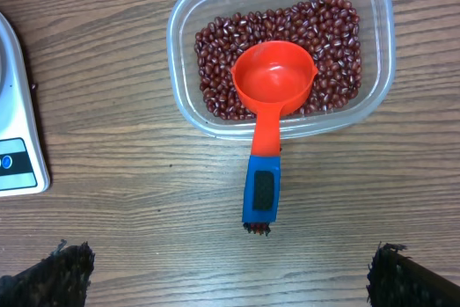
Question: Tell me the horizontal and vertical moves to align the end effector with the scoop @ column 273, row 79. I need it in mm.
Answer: right 33, then up 30

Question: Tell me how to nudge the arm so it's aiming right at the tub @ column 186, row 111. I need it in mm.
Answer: left 37, then up 13

